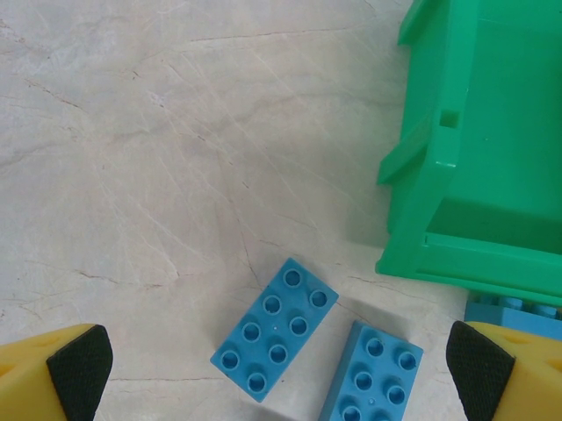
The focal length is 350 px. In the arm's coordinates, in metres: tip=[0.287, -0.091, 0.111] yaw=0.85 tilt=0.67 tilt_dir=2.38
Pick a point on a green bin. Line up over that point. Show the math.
Green bin: at (474, 175)
Where the gripper would land: (272, 318)
Error right in the image ≈ 0.117 m
Error up in the image ≈ 0.077 m
Image right, in the arm's axes = (cos(yaw), sin(yaw)) = (cos(0.85), sin(0.85)) = (0.660, 0.751)
Image up, in the arm's axes = (-sin(yaw), cos(yaw)) = (-0.751, 0.660)
Move = error right × image right + error up × image up = 0.117 × (0.660, 0.751) + 0.077 × (-0.751, 0.660) = (0.019, 0.139) m
New position = tip + move = (0.287, -0.091) + (0.019, 0.139) = (0.306, 0.048) m
Distance to move = √(0.019² + 0.139²) = 0.140 m
Already lined up (within 0.02 m)? 0.140 ≥ 0.02, so no
